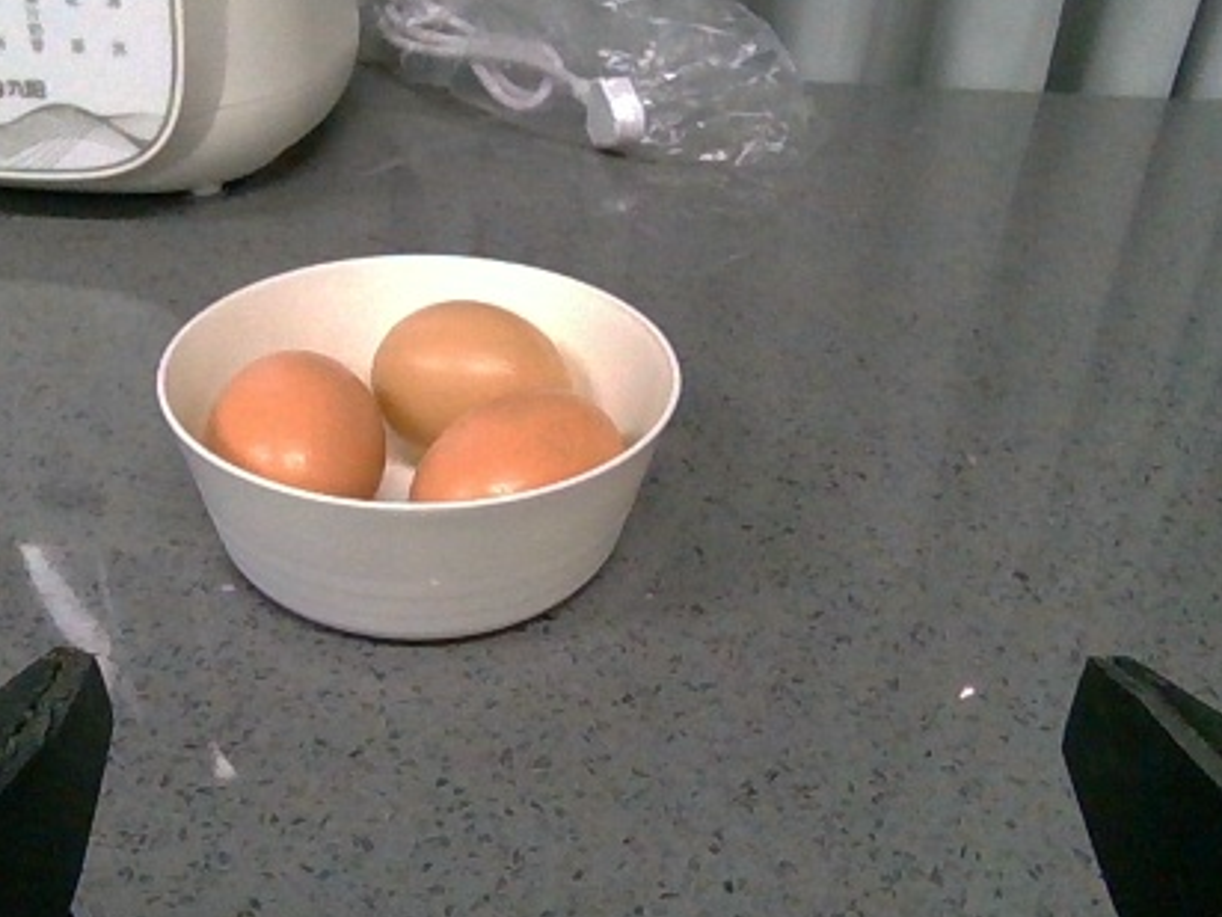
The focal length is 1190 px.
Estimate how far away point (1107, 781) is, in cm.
9.4
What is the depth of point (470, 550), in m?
0.23
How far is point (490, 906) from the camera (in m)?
0.20
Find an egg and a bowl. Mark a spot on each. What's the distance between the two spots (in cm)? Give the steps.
Egg: pixel (295, 419), depth ≈ 26.3 cm
Bowl: pixel (392, 568), depth ≈ 23.7 cm
Difference across the image ≈ 3.8 cm
Depth difference = 26.3 - 23.7 = 2.6 cm
Distance = √(difference across the image² + depth difference²) = √(3.8² + 2.6²) = 4.6 cm
